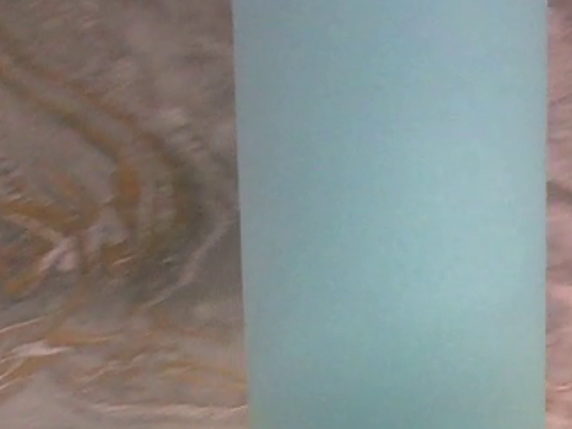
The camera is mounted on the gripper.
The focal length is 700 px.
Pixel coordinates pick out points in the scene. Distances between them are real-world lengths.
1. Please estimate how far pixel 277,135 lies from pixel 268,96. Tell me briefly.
The distance of pixel 277,135 from pixel 268,96 is about 0.004 meters.
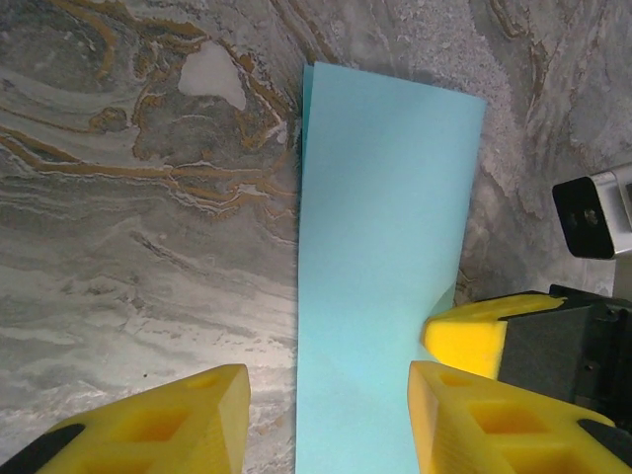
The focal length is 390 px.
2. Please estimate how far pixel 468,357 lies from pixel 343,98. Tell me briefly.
The distance of pixel 468,357 from pixel 343,98 is about 0.125 meters.
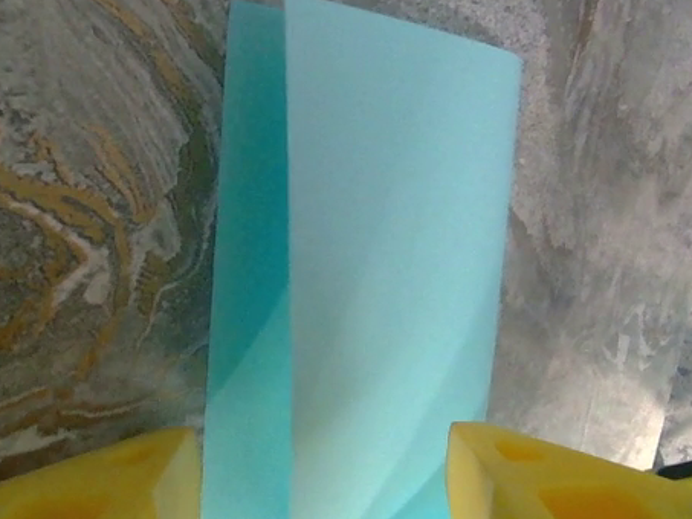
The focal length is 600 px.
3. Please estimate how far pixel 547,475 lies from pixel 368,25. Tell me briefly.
The distance of pixel 547,475 from pixel 368,25 is about 0.076 meters.
